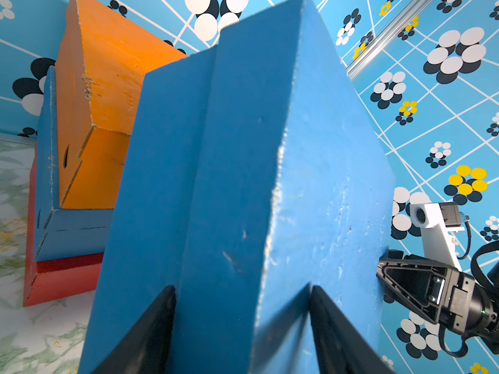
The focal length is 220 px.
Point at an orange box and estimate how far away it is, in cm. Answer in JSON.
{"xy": [109, 52], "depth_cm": 25.4}
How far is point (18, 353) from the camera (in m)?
0.314
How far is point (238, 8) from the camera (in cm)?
50.5
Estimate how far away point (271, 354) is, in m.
0.082
